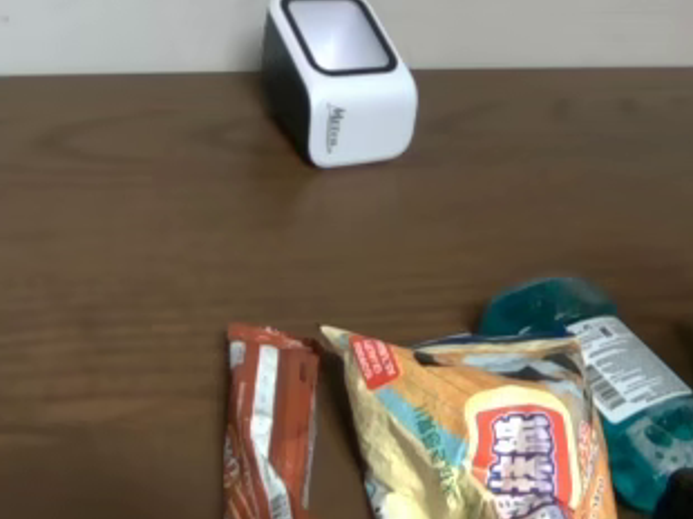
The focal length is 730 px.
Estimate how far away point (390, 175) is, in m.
0.541
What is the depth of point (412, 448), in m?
0.295
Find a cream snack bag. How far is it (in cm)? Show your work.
Pixel: (477, 417)
Endpoints: (376, 515), (605, 464)
Size in pixels = sqrt((605 - 376)^2 + (515 - 464)^2) = 235 px
Actual size ≈ 9.5 cm
Distance = focal length * actual size / size in pixels = 730 * 9.5 / 235 = 29.5 cm
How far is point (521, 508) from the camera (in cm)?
26.6
